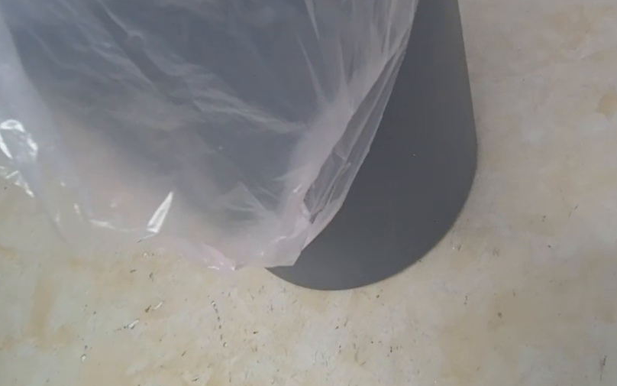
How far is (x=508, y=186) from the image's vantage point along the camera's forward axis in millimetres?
320

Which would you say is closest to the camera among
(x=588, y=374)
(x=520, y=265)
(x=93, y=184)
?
(x=93, y=184)

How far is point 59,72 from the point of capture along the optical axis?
0.398 feet

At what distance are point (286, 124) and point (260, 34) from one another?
29mm

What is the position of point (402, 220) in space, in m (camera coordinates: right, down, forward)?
(0.053, 0.013, 0.286)

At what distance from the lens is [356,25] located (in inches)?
6.03

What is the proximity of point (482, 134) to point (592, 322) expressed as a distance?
12.9cm

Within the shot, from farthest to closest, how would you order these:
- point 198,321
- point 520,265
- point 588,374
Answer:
point 198,321 > point 520,265 > point 588,374

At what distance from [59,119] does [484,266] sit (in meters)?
0.248

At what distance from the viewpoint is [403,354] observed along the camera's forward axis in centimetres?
30.2

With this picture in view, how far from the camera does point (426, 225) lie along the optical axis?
0.302 m

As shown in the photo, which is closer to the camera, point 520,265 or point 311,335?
point 520,265

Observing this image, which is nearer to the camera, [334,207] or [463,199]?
[334,207]

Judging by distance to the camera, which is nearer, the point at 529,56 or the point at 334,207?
the point at 334,207

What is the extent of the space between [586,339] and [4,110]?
273 millimetres

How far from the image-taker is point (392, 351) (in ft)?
1.002

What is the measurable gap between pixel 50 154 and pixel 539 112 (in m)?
0.301

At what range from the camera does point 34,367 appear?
1.337ft

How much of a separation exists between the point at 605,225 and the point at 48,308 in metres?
0.402

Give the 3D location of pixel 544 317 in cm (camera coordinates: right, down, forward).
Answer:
(12.9, 6.2, 28.0)

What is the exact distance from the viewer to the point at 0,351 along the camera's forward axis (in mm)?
428

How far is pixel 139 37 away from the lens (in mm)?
122

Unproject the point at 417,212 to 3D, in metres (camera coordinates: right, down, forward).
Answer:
(0.062, 0.009, 0.289)
